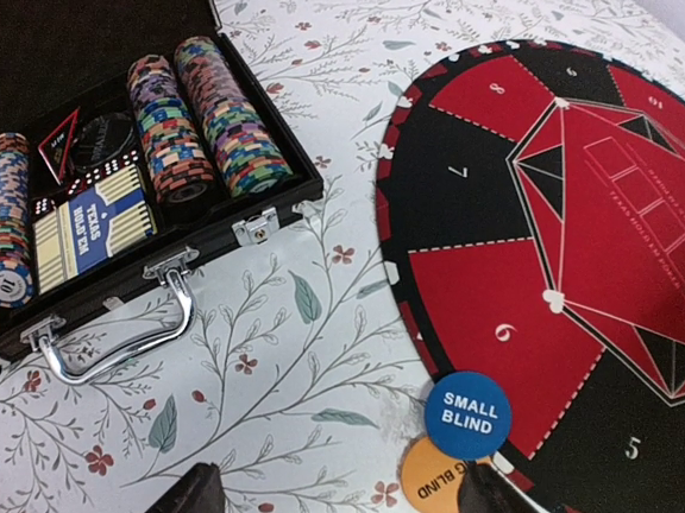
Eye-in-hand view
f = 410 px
**What's the approach distance from the fingertips to the blue button?
A) 8.6cm B) 12.1cm C) 17.1cm**
A

**Relative to the gripper, is the blue button on the left?
A) Yes B) No**
B

